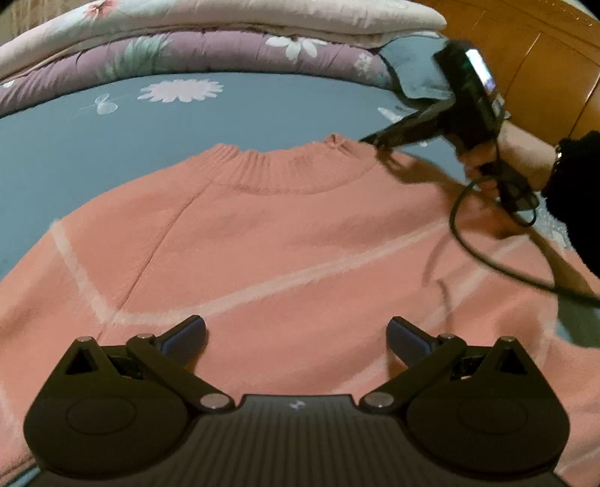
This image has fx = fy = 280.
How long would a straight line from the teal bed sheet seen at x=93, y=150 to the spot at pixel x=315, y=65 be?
My estimate is 50.4 centimetres.
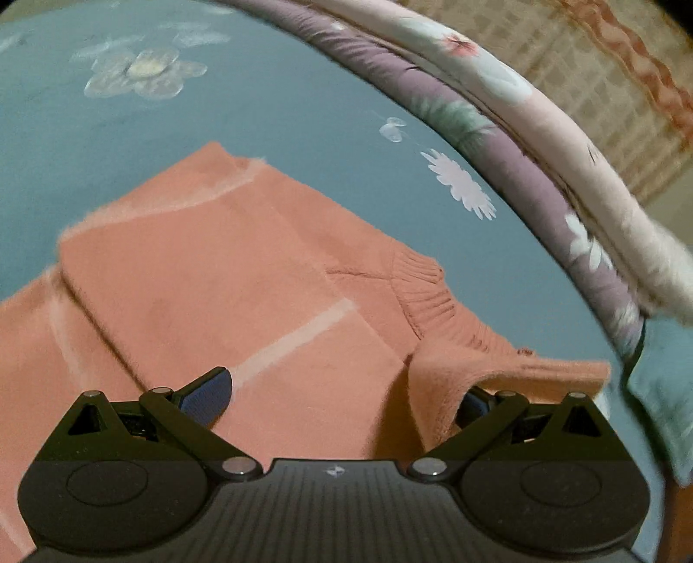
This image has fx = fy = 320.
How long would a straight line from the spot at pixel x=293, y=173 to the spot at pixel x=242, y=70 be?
My estimate is 23.9 centimetres.
